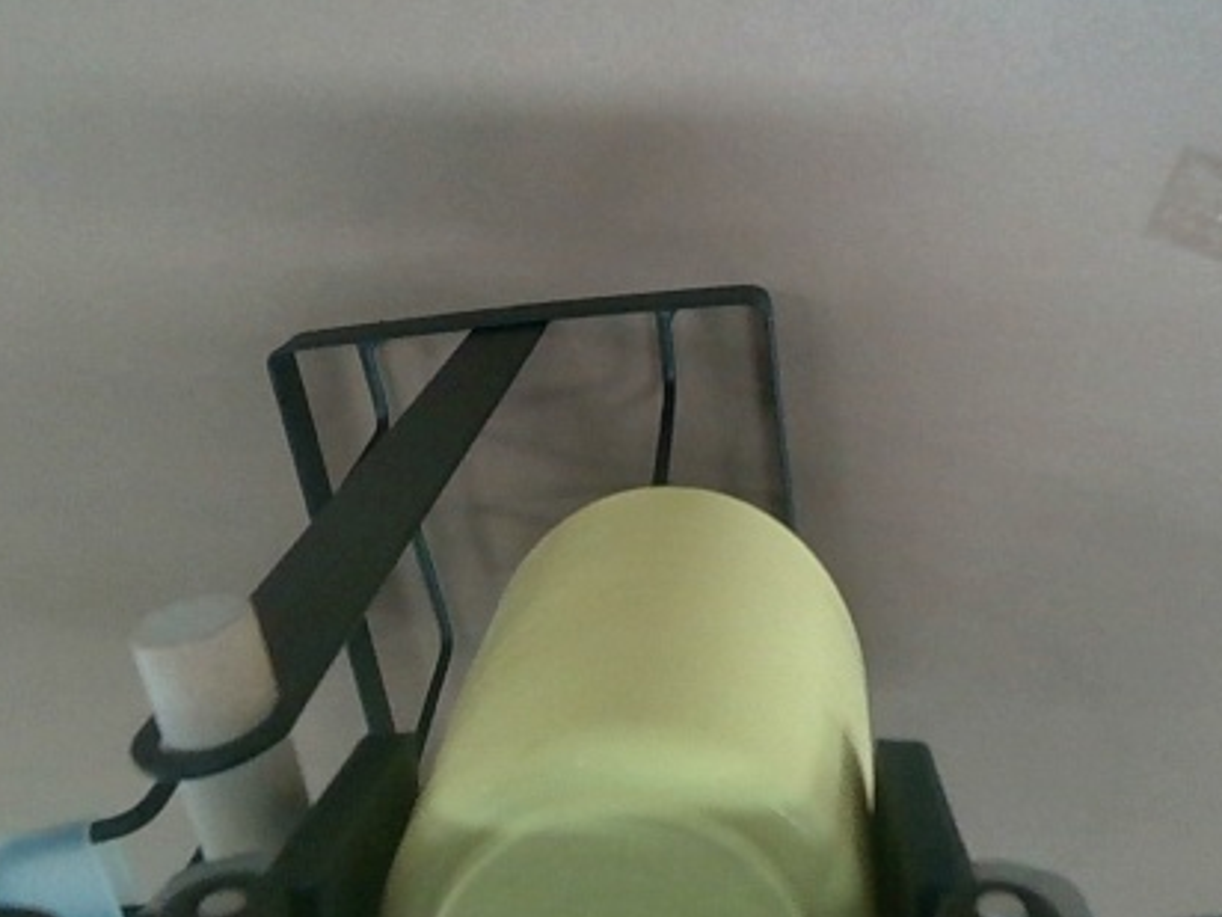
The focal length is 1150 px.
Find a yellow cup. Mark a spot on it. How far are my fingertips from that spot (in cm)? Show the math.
Where the fingertips would meet: pixel (652, 793), depth ≈ 16.4 cm
Yellow cup: pixel (633, 888), depth ≈ 12.3 cm
Ahead = object depth - fingertip depth = 12.3 - 16.4 = -4.1 cm
Right of the fingertips ≈ 0.1 cm
Down from the fingertips ≈ -0.5 cm
Straight-line distance = √(ahead² + right² + down²) = √((-4.1)² + 0.1² + (-0.5)²) = 4.1 cm
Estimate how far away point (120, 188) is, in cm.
29.7
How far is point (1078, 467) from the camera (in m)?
0.306
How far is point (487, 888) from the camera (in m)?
0.123
